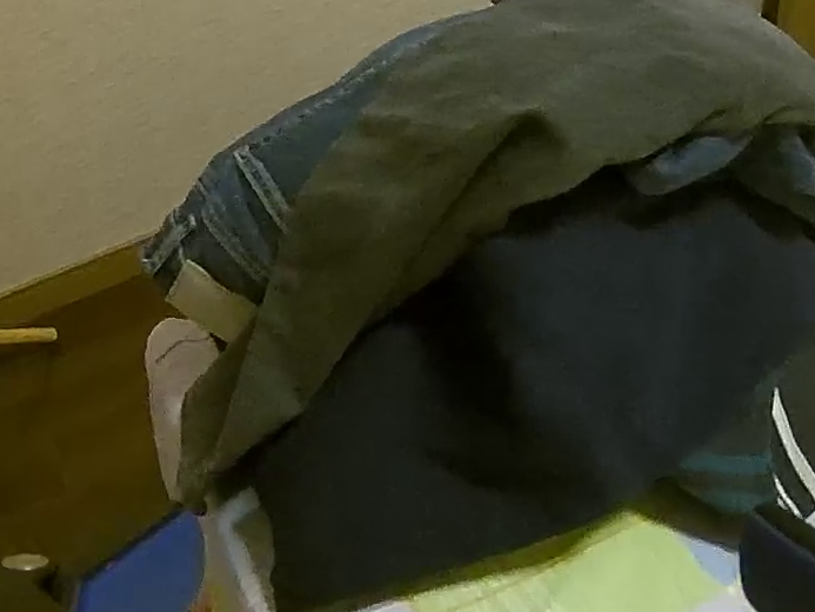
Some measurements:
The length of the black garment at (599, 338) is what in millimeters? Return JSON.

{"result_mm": 369}

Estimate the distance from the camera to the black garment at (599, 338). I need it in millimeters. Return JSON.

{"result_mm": 466}

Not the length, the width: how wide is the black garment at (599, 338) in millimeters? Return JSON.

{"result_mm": 160}

